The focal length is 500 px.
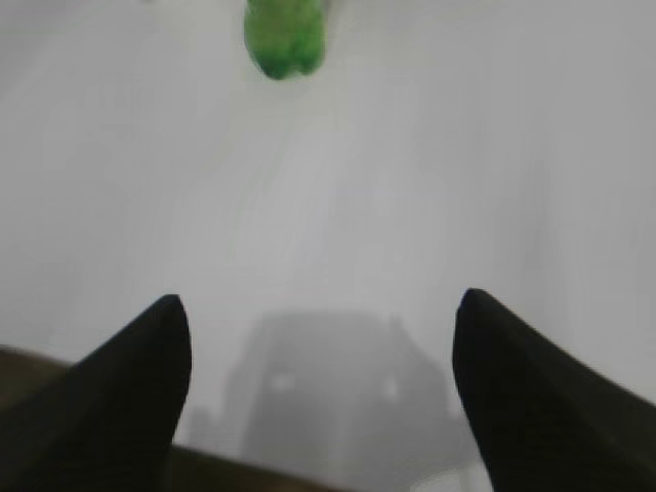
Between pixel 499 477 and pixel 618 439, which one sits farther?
pixel 499 477

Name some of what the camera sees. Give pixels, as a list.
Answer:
- sprite (285, 35)

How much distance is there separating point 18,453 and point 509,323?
0.084 meters

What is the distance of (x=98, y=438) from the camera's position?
77 millimetres

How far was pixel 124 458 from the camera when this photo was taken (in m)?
0.086

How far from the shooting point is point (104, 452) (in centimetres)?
7.8

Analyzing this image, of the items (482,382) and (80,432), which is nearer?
(80,432)

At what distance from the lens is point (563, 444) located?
71 mm

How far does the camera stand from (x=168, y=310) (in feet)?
0.357

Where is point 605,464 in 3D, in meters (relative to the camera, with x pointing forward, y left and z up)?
(0.060, -0.033, -0.028)

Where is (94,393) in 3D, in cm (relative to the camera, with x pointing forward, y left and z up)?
(7.9, 3.7, -2.6)

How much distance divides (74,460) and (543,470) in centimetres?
6.8

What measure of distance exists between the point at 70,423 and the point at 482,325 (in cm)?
7.4

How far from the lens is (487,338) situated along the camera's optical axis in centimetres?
9.9

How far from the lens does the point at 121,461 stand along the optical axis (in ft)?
0.278

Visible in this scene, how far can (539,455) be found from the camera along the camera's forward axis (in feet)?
0.259

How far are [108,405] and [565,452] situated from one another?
68 millimetres

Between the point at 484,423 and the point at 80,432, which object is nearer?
the point at 80,432
